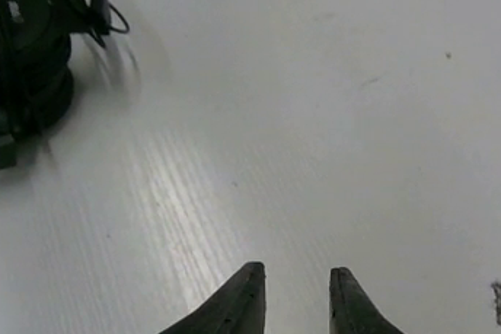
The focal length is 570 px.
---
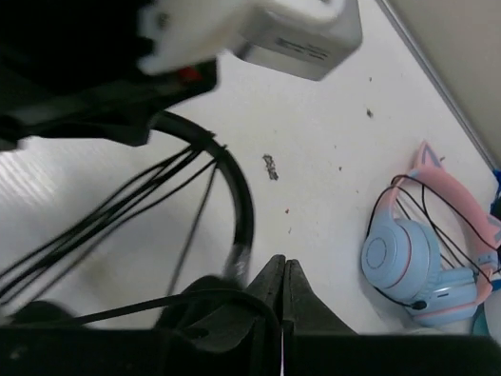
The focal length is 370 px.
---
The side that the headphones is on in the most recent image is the right.
